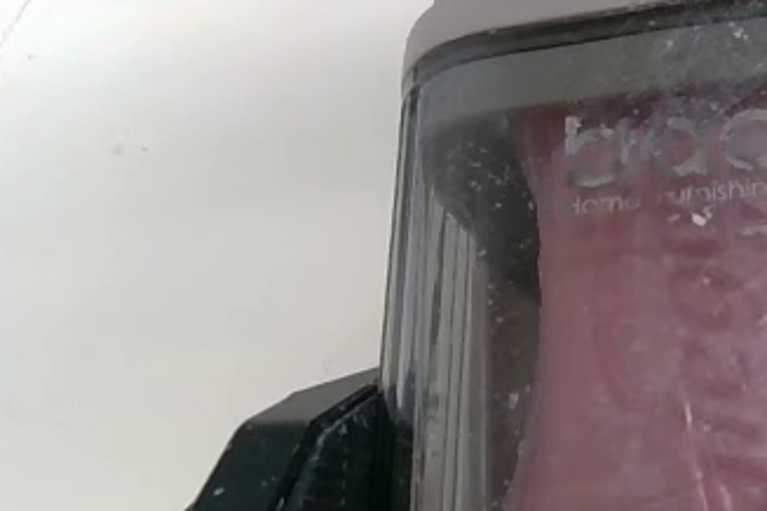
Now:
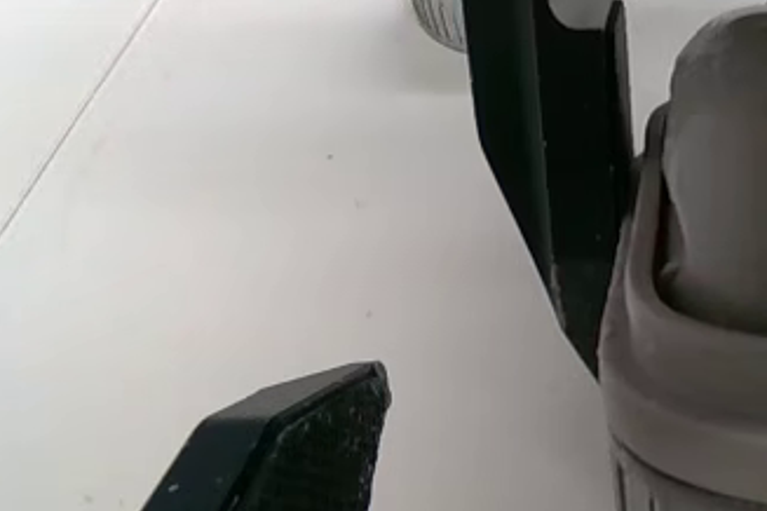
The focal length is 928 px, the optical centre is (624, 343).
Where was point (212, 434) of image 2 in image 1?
on the gripper
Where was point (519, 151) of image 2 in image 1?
on the gripper
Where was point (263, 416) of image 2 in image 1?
on the gripper
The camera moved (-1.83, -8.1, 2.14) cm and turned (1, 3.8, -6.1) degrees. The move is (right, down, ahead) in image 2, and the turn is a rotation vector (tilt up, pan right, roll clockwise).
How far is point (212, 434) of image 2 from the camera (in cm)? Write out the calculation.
Same point in image 1: it moves with the camera, so can't triangulate
Depth by eye ≈ 7.4 cm
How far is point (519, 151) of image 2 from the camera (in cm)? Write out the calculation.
Same point in image 1: it moves with the camera, so can't triangulate
Depth by eye ≈ 10.1 cm
